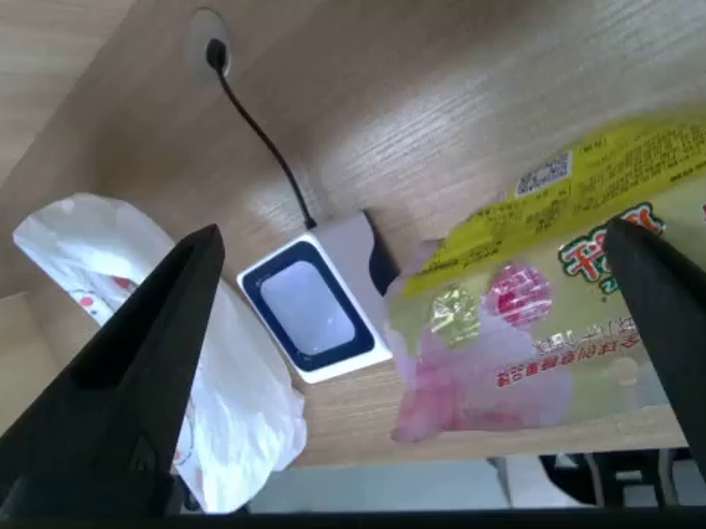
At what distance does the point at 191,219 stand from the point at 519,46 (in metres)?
0.34

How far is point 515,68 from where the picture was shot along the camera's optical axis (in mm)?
287

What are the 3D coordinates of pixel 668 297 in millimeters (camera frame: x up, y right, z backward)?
(-6, 61, -90)

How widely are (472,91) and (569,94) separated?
60 mm

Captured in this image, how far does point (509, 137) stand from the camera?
0.30 m

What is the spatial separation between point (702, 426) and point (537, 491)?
1.21 meters

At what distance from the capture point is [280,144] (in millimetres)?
403

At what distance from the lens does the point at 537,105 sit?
0.28 metres

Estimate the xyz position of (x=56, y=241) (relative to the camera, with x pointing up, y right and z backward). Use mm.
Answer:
(21, -273, -452)

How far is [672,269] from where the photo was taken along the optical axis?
0.302 ft

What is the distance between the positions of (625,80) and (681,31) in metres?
0.03

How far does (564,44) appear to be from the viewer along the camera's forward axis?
26.9 cm

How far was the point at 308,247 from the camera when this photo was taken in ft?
1.07

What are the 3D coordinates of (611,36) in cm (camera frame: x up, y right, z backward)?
(12.6, 14.2, -25.5)

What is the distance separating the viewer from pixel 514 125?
0.29 metres

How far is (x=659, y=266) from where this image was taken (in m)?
0.09
